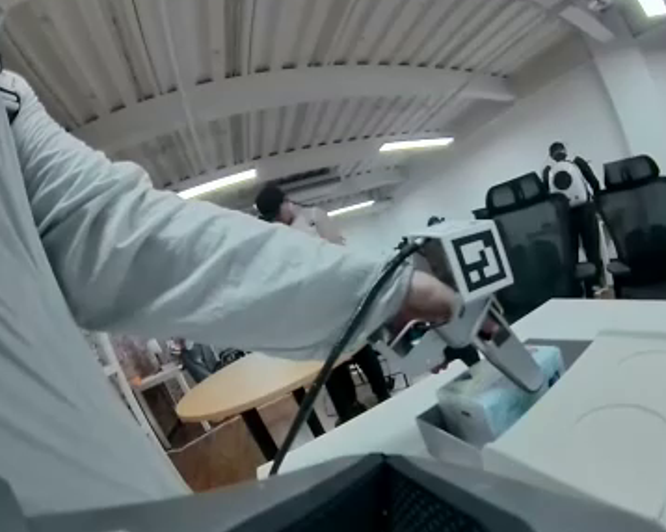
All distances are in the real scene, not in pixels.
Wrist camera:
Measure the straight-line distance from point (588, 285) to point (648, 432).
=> 46.8 in
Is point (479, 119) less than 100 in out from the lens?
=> no
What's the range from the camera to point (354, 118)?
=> 143.0 in
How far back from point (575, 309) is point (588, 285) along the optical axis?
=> 16.4 in
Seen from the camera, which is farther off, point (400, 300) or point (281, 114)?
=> point (281, 114)
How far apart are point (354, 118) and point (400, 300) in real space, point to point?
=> 154.8 in
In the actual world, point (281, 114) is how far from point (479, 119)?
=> 112.8 in
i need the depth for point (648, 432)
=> 3.9 in
